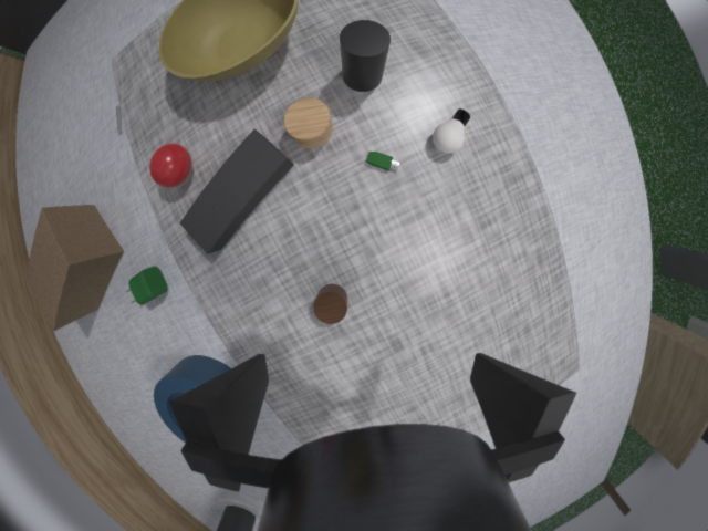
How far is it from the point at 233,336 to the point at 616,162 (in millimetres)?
506

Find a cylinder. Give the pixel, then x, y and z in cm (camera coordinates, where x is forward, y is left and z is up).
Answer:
(309, 122), at (19.1, 3.5, 11.1)

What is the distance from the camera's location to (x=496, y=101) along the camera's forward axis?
0.213 meters

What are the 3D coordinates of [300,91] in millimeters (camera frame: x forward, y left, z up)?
(213, 49, 159)

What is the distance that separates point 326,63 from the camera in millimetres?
207

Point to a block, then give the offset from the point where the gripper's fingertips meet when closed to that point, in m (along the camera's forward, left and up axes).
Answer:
(235,191), offset (0.077, 0.105, 0.110)

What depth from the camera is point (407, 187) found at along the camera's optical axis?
231 millimetres

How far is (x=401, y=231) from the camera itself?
23.8cm

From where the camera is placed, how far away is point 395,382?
0.879ft

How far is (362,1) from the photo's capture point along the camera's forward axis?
191 millimetres

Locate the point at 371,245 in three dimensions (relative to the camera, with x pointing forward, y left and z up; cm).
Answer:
(24.1, -1.5, 1.8)

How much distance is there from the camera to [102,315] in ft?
0.844

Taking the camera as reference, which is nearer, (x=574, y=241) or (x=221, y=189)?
(x=221, y=189)

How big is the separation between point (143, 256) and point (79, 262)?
0.079m

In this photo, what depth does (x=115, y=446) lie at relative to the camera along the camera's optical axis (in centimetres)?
31.5

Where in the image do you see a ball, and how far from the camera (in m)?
[170, 165], 0.188 m

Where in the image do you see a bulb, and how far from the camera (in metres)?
[451,132], 0.196 metres

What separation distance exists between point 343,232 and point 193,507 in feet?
2.076

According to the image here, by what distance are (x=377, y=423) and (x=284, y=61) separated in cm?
39.4

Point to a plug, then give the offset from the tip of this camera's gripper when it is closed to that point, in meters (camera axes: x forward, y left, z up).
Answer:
[382, 160], offset (0.095, -0.015, 0.139)

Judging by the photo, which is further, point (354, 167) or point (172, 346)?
point (172, 346)
